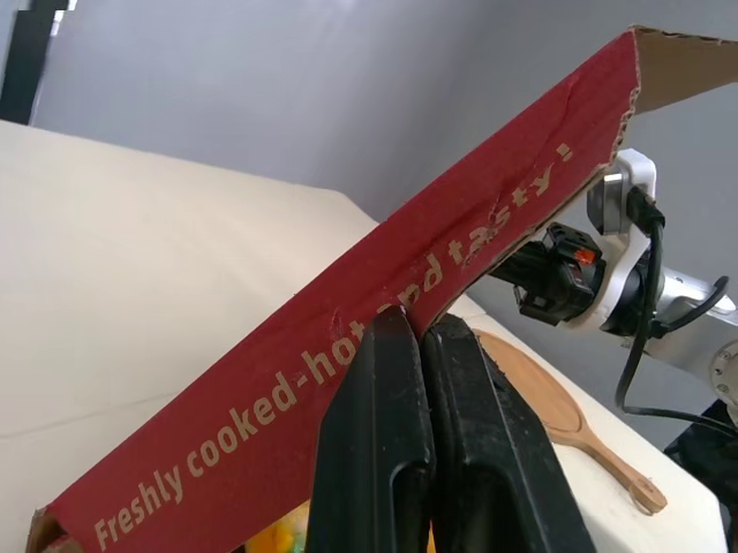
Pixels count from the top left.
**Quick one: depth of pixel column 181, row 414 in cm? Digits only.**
12.5

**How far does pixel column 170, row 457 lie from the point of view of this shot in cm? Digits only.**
12.6

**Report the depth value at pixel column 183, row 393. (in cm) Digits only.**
12.5

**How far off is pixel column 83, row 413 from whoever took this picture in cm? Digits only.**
24.6

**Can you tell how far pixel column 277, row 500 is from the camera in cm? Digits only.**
11.2

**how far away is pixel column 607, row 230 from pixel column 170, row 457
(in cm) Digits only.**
25.3

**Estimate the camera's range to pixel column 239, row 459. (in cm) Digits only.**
11.8

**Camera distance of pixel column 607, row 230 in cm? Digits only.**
26.6

